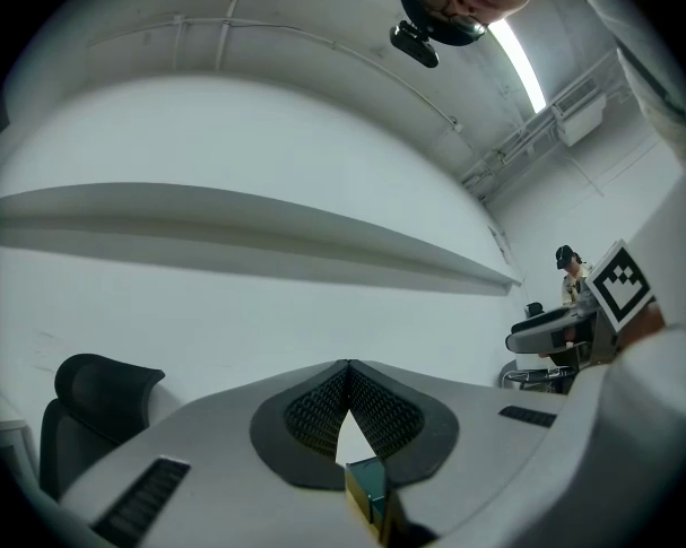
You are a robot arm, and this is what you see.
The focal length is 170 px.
1. Which one's further back, the spot at pixel (477, 190) or the spot at pixel (459, 292)?
A: the spot at pixel (459, 292)
B: the spot at pixel (477, 190)
B
2. Tell me the distance between the camera and the spot at pixel (488, 318).
A: 41.9 inches
B: 16.0 inches
C: 25.9 inches
A
3. Can you tell how far the spot at pixel (350, 399) is from the camera?
A: 3.9 inches
B: 1.8 inches
C: 0.8 inches
D: 8.3 inches
A
4. Does the spot at pixel (476, 266) fall at a range of less than 20 inches from the camera?
A: Yes
B: No
B
5. distance camera the spot at pixel (474, 140)
A: 38.3 inches
B: 60.8 inches
C: 96.5 inches
D: 153.2 inches
B
6. Estimate the camera's range to the spot at pixel (318, 362).
A: 8.4 inches
B: 17.6 inches
B
7. Measure the spot at pixel (477, 190) to the spot at pixel (318, 362), straight line.
A: 130.2 inches
B: 263.5 inches
C: 533.4 inches
D: 1079.5 inches
A
